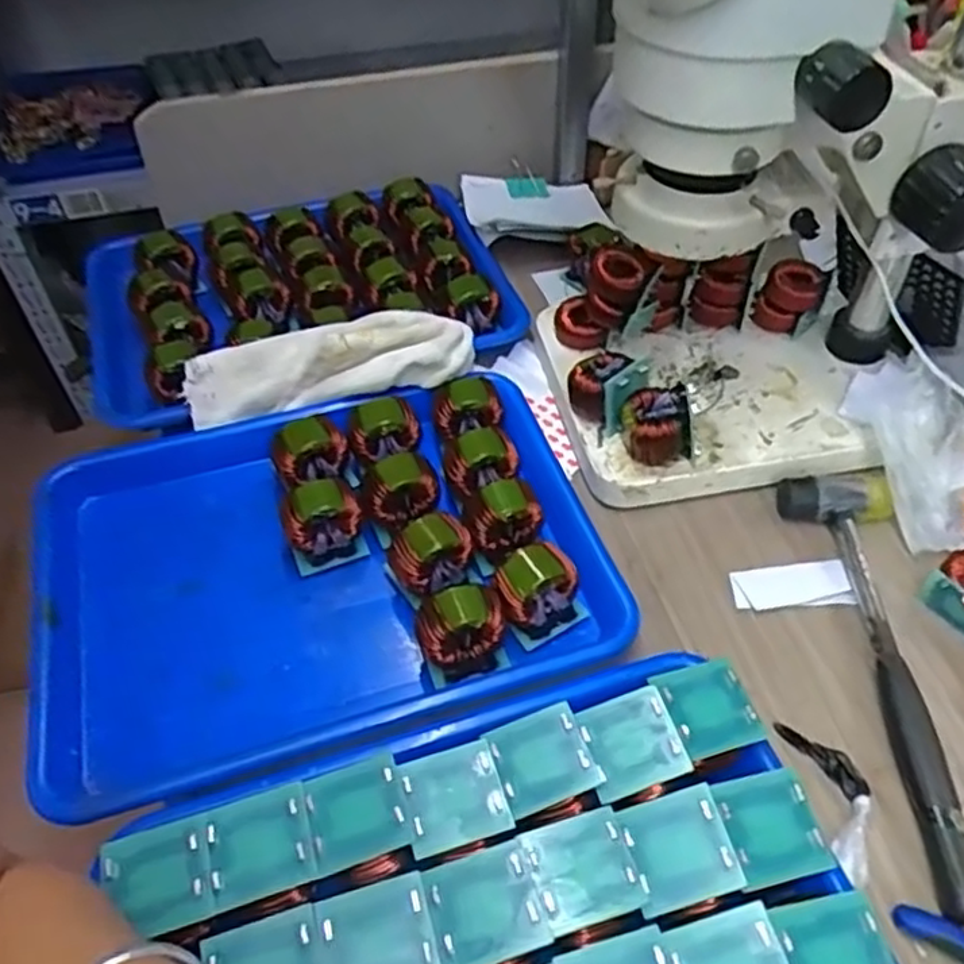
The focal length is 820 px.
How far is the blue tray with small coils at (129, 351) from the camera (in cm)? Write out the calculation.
Edge pixels: (90, 362), (504, 270)
True size: about 34.7 cm
Size in pixels = sqrt((504 - 90)^2 + (362 - 270)^2) = 424 px
Distance = focal length * true size / size in pixels = 820 * 34.7 / 424 = 67.1 cm
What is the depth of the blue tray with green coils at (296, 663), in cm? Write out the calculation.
Edge pixels: (27, 757), (628, 585)
True size: about 38.0 cm
Size in pixels = sqrt((628 - 27)^2 + (757 - 585)^2) = 625 px
Distance = focal length * true size / size in pixels = 820 * 38.0 / 625 = 49.9 cm
